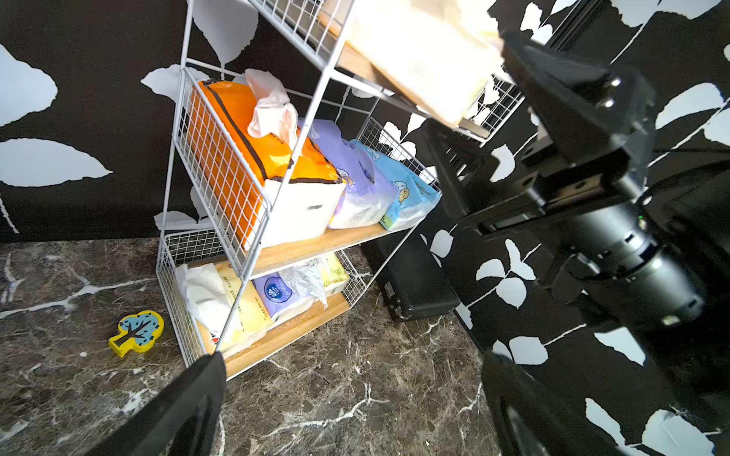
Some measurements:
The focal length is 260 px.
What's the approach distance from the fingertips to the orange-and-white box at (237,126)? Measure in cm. 16.5
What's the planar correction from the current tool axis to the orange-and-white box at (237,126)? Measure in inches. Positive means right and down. [-4.0, -2.3]
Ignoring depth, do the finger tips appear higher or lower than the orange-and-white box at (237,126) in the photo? lower
